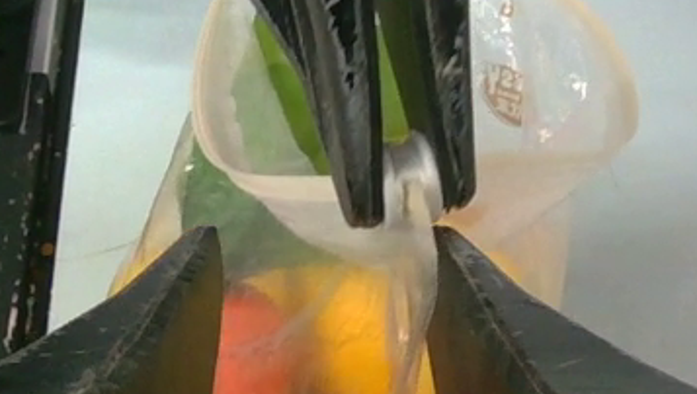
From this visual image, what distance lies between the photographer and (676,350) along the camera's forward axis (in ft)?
1.451

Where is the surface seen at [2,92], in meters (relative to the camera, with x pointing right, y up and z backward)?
(-0.189, 0.057, -0.450)

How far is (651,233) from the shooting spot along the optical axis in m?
0.479

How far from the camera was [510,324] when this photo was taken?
0.098 m

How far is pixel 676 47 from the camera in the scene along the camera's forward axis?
22.30 inches

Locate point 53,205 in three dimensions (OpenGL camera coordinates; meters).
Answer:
(-0.153, -0.004, -0.430)

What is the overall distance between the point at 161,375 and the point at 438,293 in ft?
0.169

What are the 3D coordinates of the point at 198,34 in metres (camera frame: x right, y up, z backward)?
(-0.092, 0.100, -0.507)

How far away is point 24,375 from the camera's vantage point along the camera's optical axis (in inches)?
3.23

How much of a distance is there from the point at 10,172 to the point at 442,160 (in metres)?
0.355

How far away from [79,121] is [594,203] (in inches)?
11.58

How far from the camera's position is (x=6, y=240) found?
41.0 centimetres

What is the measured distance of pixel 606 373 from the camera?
0.085 meters

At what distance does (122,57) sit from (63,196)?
0.325 ft

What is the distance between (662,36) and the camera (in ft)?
1.872

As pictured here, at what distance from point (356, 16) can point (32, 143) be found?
1.201ft

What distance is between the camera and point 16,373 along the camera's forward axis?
0.270 ft
